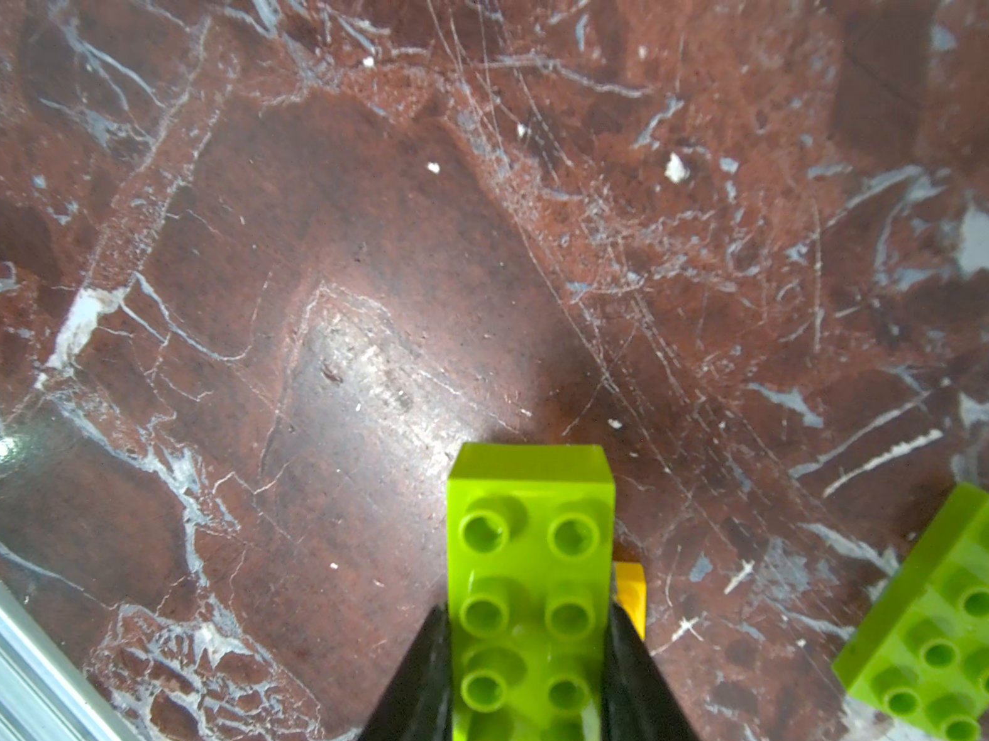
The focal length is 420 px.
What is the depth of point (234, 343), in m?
0.137
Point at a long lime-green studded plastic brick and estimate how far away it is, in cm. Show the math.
Location: (527, 496)
Opposite edges: (449, 598), (608, 598)
Apparent size = 608 − 449 = 159 px
True size ≈ 3.0 cm
Distance = focal length × true size / apparent size = 420 × 3.0 / 159 = 7.9 cm
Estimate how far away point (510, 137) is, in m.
0.113
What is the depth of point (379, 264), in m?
0.125
